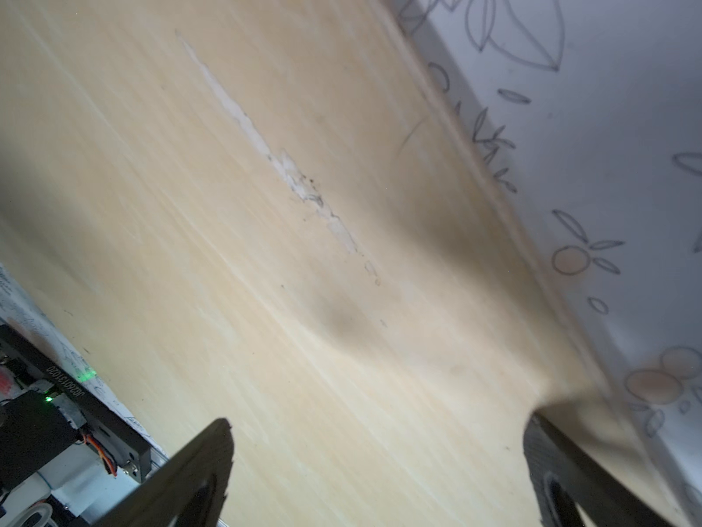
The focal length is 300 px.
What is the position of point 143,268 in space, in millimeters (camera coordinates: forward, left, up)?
(160, 105, -2)

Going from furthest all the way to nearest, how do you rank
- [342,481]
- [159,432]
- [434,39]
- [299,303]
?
[159,432]
[342,481]
[299,303]
[434,39]

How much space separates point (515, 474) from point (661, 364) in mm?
63

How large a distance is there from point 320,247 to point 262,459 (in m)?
0.150

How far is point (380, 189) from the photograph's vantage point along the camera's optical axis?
0.287 feet

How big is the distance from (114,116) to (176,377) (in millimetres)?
139

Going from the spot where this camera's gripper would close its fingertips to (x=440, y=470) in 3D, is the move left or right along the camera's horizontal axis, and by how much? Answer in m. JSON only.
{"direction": "right", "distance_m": 0.029}

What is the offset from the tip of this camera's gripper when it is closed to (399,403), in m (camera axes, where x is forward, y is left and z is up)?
(0.022, -0.011, -0.001)

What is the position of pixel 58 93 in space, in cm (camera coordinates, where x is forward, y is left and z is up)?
(13.7, 12.3, 6.7)

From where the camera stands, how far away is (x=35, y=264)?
219mm

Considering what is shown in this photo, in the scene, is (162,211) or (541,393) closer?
(541,393)

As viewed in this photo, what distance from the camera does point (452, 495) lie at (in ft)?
0.404

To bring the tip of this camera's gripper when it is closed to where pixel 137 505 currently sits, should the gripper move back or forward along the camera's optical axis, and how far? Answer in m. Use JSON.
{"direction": "back", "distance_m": 0.027}

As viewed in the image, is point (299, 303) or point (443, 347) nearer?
point (443, 347)

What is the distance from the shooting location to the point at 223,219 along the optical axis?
0.397ft

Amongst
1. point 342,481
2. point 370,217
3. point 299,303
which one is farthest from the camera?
point 342,481

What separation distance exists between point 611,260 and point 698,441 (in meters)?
0.056

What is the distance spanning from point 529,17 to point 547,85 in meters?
0.014

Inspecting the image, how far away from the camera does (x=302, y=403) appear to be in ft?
0.478

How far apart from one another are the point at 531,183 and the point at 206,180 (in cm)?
11.0

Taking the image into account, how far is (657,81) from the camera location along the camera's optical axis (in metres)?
0.055

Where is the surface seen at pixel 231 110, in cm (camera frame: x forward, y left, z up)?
(10.0, 3.8, 4.6)

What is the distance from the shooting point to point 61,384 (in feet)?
0.970

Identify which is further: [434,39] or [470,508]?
[470,508]

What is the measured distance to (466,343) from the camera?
9.4cm

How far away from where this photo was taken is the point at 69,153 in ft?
0.492

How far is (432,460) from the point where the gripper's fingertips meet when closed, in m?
0.045
